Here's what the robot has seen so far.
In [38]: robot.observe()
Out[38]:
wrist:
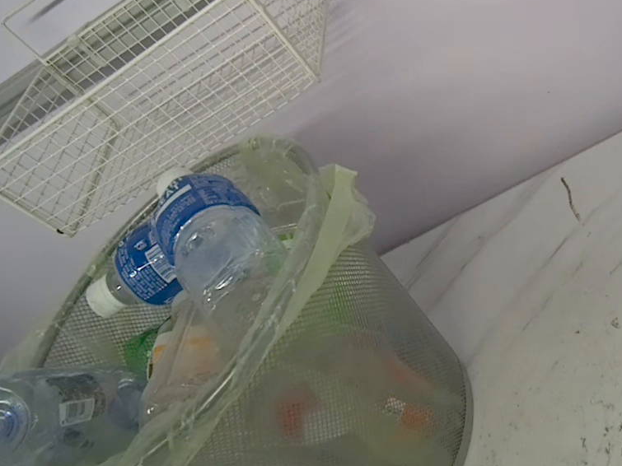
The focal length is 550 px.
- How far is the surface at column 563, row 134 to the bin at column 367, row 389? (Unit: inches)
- Close to 15.9 in.
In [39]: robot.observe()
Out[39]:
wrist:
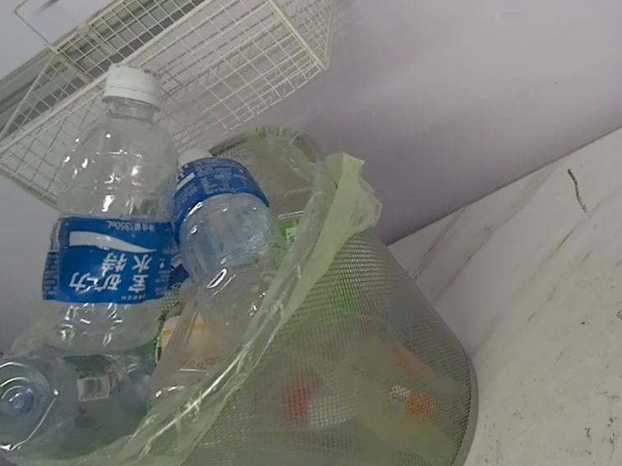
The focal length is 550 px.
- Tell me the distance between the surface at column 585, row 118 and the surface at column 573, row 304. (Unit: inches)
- ~9.2 in
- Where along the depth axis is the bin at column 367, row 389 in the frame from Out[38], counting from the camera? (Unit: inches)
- 16.3 in or so.
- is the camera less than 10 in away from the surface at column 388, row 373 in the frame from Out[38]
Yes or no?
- No.
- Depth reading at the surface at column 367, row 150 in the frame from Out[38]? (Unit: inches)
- About 26.3 in.
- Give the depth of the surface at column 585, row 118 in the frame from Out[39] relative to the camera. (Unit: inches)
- 24.1 in from the camera.
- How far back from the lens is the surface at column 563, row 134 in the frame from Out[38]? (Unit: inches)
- 24.7 in, roughly.
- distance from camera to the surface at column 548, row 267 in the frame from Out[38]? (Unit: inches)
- Depth: 22.1 in.
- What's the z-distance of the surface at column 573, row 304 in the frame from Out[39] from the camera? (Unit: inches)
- The depth is 20.3 in.
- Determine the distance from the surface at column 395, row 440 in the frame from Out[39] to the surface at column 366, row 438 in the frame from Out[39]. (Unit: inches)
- Approximately 1.3 in.
